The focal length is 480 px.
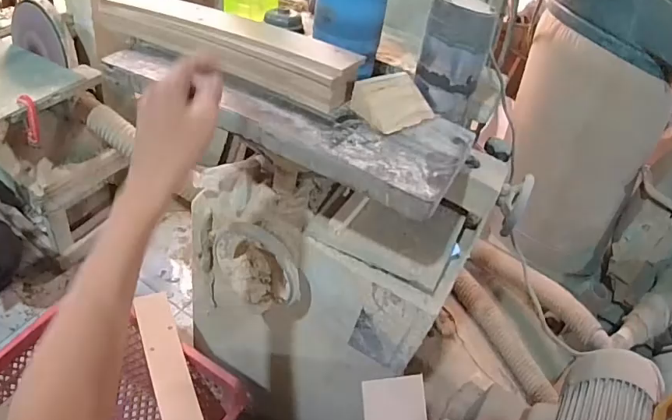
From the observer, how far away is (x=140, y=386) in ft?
3.32

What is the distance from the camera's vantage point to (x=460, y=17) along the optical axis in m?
0.56

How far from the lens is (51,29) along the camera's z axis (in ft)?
3.05

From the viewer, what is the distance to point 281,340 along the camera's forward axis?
0.81m

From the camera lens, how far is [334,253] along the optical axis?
2.175ft

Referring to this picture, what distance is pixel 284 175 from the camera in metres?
0.70

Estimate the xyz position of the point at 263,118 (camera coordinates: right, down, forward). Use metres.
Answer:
(-0.080, -0.103, 0.531)

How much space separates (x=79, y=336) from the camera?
0.29m

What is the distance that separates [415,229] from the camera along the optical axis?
0.69 metres

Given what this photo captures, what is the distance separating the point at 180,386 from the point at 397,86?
22.46 inches

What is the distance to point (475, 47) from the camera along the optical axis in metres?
0.58

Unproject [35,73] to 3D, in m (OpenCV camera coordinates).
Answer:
(-0.679, -0.339, 0.929)

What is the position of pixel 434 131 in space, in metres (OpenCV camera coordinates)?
(0.125, -0.096, 0.580)
